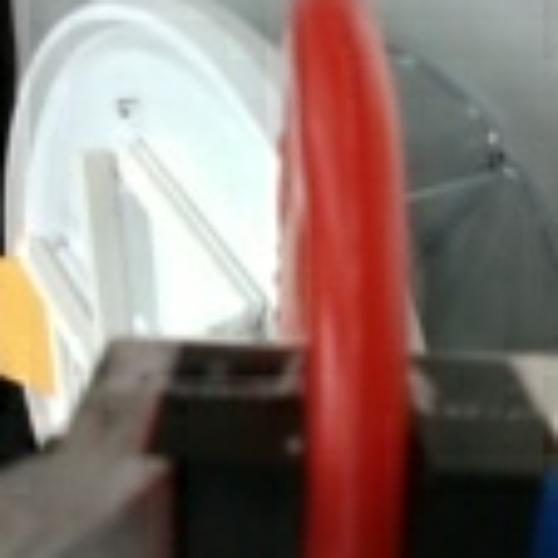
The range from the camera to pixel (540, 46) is 226 mm.
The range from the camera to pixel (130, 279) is 270 mm.
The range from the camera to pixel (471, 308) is 258 mm.
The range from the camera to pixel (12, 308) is 368 mm.
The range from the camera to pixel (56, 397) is 348 mm.
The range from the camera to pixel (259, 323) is 212 mm.
